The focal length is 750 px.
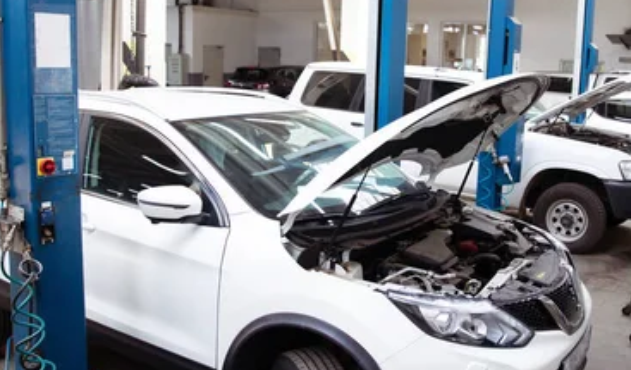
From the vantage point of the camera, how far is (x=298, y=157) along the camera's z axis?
11.5ft

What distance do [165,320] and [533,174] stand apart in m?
4.45

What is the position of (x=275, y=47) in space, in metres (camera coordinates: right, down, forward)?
(-1.11, -3.93, 21.82)

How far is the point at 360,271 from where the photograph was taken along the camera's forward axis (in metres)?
2.81

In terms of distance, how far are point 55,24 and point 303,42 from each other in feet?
62.2

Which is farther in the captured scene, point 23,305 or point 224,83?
point 224,83

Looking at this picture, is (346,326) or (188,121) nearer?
(346,326)

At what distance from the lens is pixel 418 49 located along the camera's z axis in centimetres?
1986

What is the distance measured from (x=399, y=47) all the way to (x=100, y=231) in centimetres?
241

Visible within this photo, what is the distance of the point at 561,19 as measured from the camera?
16.6m

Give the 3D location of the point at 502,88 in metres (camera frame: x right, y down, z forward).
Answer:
(0.77, -0.40, 3.06)

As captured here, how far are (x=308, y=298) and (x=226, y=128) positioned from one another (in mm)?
1136

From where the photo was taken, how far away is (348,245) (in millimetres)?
2907

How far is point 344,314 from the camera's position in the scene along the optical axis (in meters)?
2.57

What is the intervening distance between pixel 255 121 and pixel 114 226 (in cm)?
84

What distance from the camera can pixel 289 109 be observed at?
4.03 meters

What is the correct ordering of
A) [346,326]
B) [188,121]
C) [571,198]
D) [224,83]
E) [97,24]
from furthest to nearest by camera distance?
[224,83]
[97,24]
[571,198]
[188,121]
[346,326]

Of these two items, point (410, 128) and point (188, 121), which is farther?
point (188, 121)

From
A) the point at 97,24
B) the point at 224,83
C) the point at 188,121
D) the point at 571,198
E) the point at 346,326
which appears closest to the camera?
the point at 346,326

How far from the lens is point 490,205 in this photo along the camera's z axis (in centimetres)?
586

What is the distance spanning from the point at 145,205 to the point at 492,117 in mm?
1607

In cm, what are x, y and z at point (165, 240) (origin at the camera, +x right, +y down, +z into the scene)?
(-61, 23, 312)

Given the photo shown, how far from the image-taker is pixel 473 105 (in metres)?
3.07
